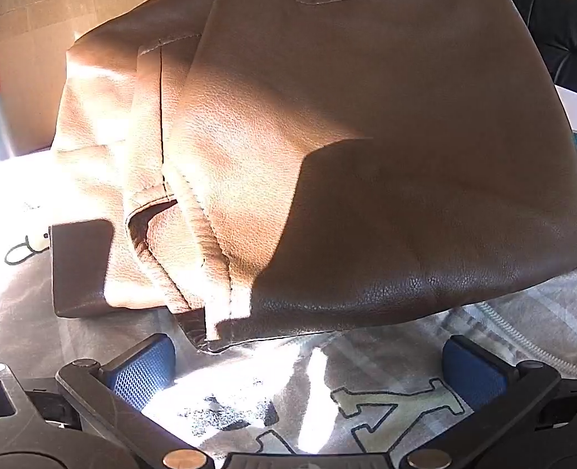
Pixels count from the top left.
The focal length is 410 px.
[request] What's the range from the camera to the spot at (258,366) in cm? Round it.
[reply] 15 centimetres
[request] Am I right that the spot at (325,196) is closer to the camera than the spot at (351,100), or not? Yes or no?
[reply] Yes
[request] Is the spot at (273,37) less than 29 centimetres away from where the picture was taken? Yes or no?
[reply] Yes
